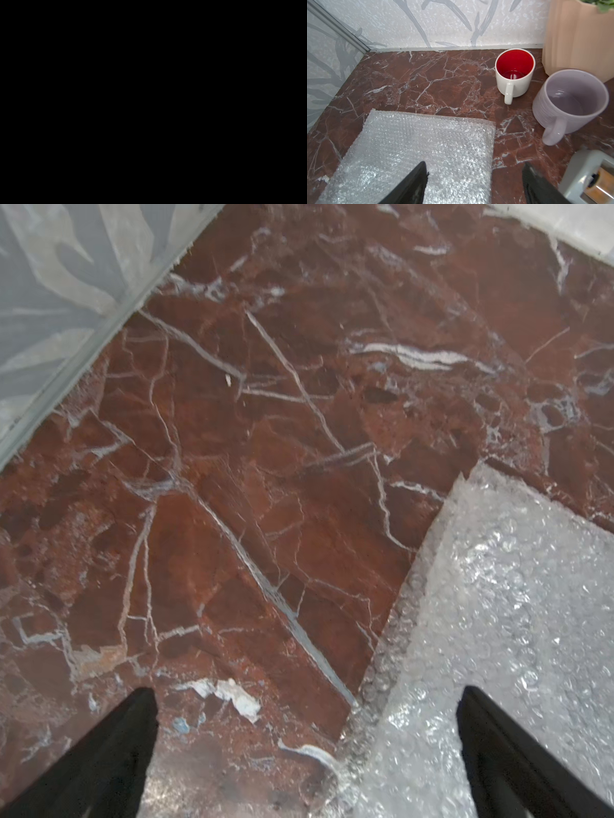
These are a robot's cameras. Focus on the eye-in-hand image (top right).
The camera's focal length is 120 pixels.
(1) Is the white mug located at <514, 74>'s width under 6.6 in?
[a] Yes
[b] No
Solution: [a]
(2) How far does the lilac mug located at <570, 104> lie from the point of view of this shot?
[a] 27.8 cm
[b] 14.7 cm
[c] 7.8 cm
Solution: [a]
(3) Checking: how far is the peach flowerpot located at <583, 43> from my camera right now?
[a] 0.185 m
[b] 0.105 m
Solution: [a]
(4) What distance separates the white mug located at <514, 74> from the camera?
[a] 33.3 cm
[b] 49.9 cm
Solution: [a]
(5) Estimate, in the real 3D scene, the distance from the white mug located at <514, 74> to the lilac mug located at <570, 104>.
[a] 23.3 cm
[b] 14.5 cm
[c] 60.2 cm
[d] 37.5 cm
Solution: [b]
